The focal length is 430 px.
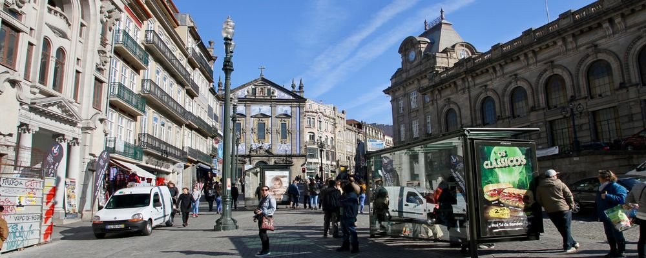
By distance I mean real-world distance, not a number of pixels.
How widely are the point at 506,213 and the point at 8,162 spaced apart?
15878 mm

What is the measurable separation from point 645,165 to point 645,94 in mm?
10435

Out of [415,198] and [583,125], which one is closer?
[415,198]

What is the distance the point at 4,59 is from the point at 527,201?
16467 millimetres

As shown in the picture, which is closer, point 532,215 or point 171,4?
point 532,215

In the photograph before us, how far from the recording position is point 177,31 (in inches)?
1452

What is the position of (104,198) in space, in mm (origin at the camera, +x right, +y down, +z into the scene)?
(-11062, 3513, 21812)

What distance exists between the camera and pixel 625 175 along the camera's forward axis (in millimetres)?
15648

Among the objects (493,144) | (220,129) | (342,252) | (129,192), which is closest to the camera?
(493,144)

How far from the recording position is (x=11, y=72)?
48.4 ft

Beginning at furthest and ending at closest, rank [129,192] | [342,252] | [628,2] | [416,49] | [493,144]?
[416,49] → [628,2] → [129,192] → [342,252] → [493,144]

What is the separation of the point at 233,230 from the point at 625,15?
82.8 ft

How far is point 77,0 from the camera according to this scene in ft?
63.4

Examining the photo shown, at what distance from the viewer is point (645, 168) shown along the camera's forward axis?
1616 centimetres

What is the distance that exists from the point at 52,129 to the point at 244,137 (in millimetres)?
54637

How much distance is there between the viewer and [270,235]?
12.7m

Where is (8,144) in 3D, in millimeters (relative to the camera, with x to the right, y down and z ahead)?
(-10728, 540, 14719)

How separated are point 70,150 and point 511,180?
18.7 m

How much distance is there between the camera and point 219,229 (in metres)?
14.3

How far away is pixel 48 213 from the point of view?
11.8 metres

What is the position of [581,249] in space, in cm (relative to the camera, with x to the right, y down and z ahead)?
(497, 232, 830)

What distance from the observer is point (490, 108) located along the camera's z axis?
37.3m
